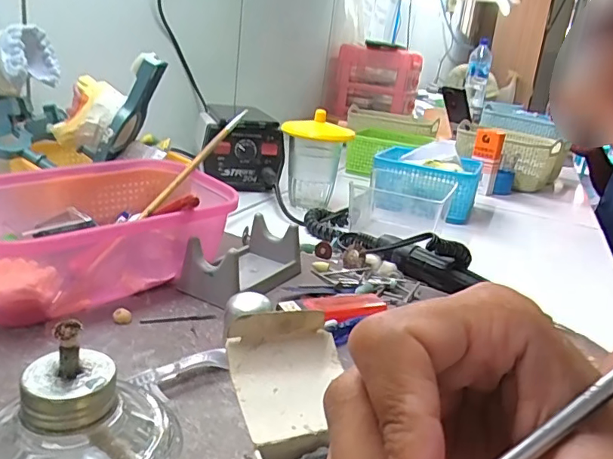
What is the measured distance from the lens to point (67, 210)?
396mm

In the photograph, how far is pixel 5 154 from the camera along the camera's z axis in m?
0.43

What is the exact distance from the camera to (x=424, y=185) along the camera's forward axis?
60.8 cm

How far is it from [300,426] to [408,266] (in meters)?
0.27

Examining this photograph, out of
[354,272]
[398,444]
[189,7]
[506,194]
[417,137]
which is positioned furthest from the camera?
[189,7]

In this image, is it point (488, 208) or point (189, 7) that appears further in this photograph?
point (189, 7)

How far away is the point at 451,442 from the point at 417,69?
47.43 inches

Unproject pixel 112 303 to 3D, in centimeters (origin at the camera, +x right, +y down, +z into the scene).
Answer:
(-13.2, 5.0, 34.6)

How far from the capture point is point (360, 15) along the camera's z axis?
130.1 cm

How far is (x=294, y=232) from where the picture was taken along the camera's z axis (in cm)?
42.2

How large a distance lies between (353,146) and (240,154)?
0.25 meters

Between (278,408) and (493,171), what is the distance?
69.0 cm

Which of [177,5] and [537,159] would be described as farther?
[177,5]

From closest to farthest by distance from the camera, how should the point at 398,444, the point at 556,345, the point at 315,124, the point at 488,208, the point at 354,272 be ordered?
the point at 398,444 → the point at 556,345 → the point at 354,272 → the point at 315,124 → the point at 488,208

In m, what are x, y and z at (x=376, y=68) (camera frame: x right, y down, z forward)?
(0.166, -0.383, 1.212)

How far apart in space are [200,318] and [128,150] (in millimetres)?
218

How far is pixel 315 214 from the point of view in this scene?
548mm

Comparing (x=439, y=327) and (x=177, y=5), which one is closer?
(x=439, y=327)

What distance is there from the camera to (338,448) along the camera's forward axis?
0.13m

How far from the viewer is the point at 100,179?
419mm

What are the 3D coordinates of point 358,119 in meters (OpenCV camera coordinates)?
(0.098, -0.209, 0.968)

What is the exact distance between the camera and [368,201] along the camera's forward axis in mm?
599

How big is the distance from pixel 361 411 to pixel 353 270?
303mm
